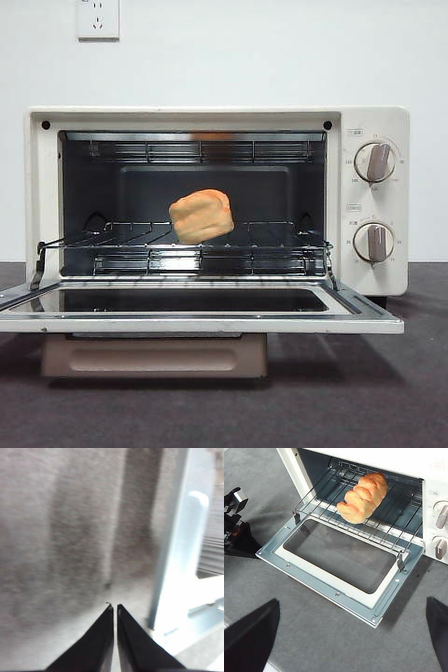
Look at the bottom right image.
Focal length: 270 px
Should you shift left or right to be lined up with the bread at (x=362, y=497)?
right

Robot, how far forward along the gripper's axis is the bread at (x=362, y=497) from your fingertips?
34.4 cm

